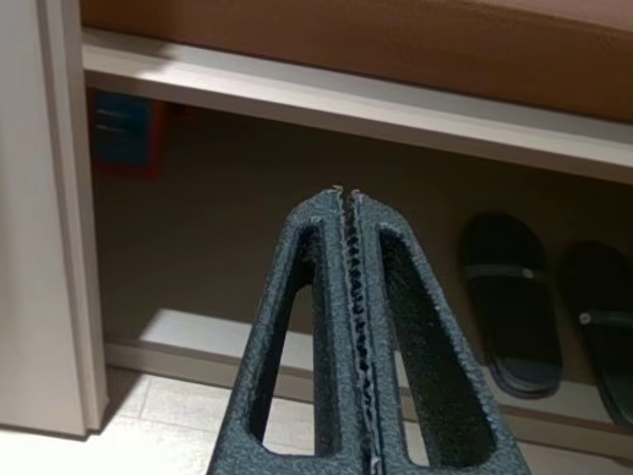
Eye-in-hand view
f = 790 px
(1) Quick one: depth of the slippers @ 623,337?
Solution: around 93.8 centimetres
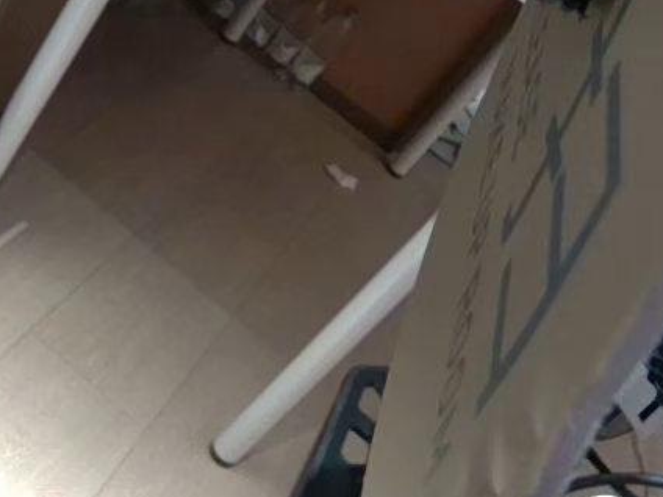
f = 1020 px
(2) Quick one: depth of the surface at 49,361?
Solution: around 124.1 centimetres
